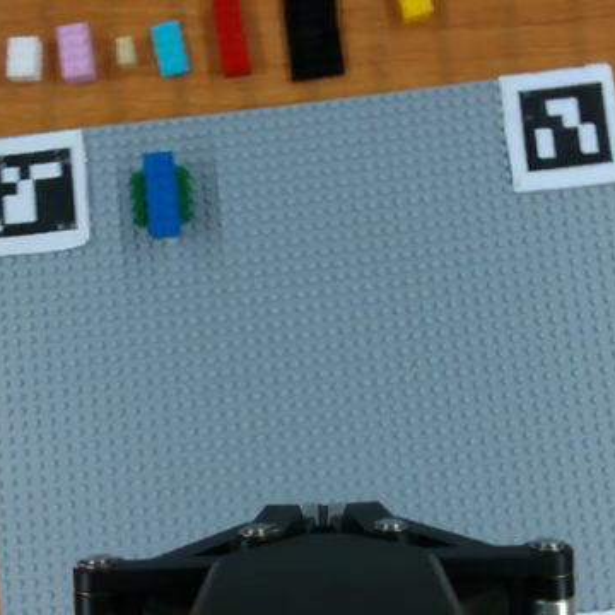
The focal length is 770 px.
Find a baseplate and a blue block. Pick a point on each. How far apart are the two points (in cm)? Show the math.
Baseplate: pixel (378, 344), depth ~ 44.4 cm
Blue block: pixel (161, 181), depth ~ 43.7 cm
Offset across the image ~ 15.4 cm
Depth offset = 44.4 - 43.7 = 0.7 cm
Straight-line distance = sqrt(offset across the image**2 + depth offset**2) = sqrt(15.4**2 + 0.7**2) = 15.4 cm
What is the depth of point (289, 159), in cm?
45.8
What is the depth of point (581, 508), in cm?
42.9
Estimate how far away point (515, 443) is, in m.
0.435
